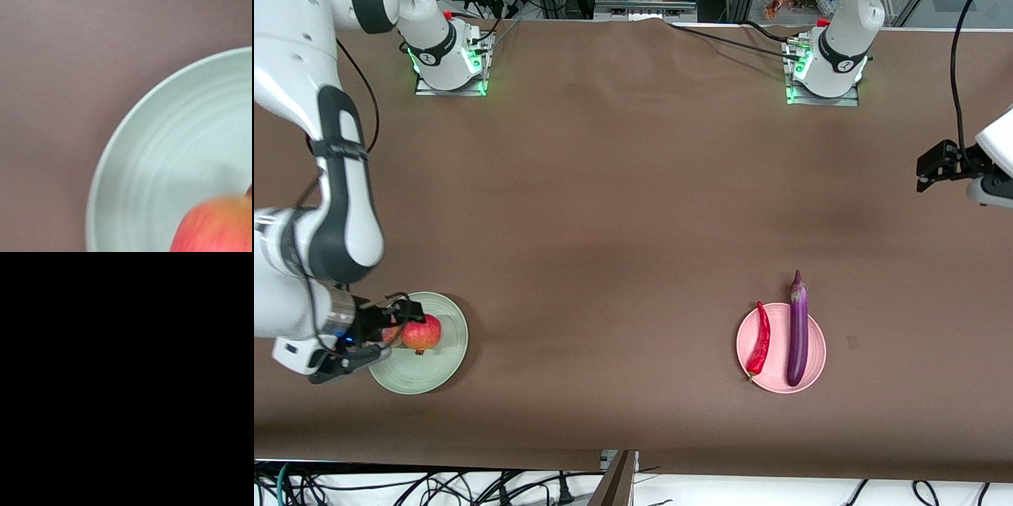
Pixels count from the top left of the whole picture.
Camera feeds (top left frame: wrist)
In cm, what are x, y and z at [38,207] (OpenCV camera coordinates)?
(-6.0, 5.7, 34.3)

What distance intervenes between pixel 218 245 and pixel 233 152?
0.237 feet

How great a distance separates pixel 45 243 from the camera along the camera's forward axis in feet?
1.125

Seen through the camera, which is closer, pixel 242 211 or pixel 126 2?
pixel 242 211

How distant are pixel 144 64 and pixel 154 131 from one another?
0.150 ft

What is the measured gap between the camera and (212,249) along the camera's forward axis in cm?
25.0

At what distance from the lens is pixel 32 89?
341 mm

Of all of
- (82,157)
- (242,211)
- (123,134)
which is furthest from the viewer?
(82,157)

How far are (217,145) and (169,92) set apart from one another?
0.149ft

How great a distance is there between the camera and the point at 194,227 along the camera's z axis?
10.37 inches

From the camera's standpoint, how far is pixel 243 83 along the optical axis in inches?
11.62

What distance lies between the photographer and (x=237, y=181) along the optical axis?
11.87 inches

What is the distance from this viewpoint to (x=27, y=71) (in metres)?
0.342

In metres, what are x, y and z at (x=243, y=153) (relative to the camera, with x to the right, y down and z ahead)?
(0.074, 0.017, 0.300)

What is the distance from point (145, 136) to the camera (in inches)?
12.06

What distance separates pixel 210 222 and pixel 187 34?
123mm
